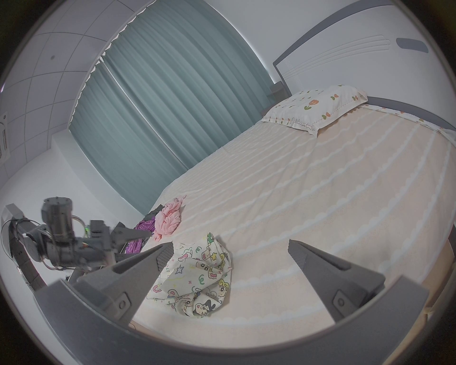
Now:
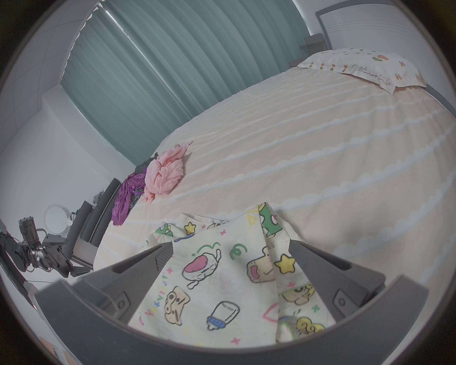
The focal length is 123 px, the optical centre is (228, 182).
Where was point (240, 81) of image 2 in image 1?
[222, 134]
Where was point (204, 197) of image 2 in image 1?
[191, 234]
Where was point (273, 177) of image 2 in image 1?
[220, 221]
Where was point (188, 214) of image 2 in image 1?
[181, 243]
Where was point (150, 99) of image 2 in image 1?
[150, 154]
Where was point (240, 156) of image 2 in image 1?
[209, 209]
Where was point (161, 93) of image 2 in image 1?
[160, 149]
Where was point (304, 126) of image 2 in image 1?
[242, 187]
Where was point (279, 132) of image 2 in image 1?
[230, 192]
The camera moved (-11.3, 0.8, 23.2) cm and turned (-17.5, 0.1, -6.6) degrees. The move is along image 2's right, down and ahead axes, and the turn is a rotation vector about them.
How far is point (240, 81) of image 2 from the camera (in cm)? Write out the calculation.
In image 1: (222, 134)
Lens distortion: too large to triangulate
Estimated depth ≈ 111.8 cm
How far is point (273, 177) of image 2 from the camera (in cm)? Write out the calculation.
In image 1: (220, 221)
Lens distortion: small
Corrected for the turn = (220, 221) rotated by (17.5, -0.1, 6.6) degrees = (218, 181)
Shift in x = 218 - 273 = -55 px
Pixels from centre = 218 - 228 = -10 px
Depth = (focal length · move right - pixels from centre · move ahead) / shift = (123 · (-11.3) - (-10) · 23.2) / (-55) = (-1389.9 - (-232)) / (-55) = -1157.9 / (-55) = 21.1 cm
